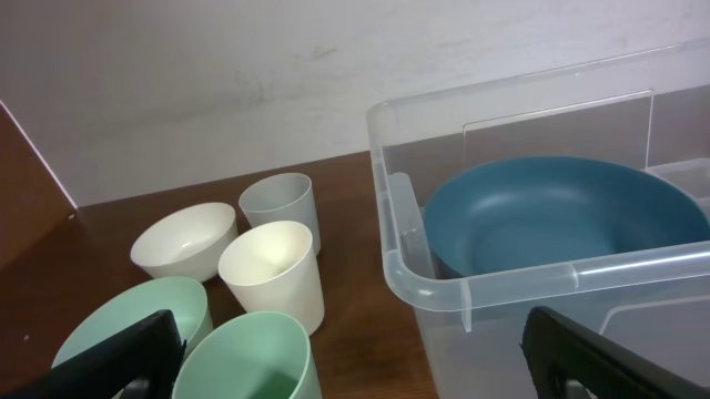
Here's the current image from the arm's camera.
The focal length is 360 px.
Distance from the fingertips to the teal cup at (x=250, y=364): 17.5 centimeters.
From the end effector fingertips to the blue bowl at (x=536, y=211) it is 31.6 centimeters.
The side offset from the fingertips to the white bowl at (x=179, y=248) works out to 22.3 centimeters to the left.
In the gripper's forward direction, the gap from the tips to the white bowl at (x=179, y=248) measures 30.5 centimeters.
